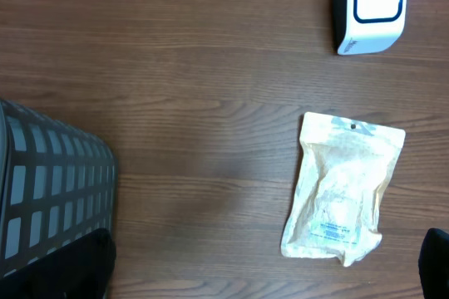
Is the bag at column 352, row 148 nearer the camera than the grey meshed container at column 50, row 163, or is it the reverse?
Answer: the grey meshed container
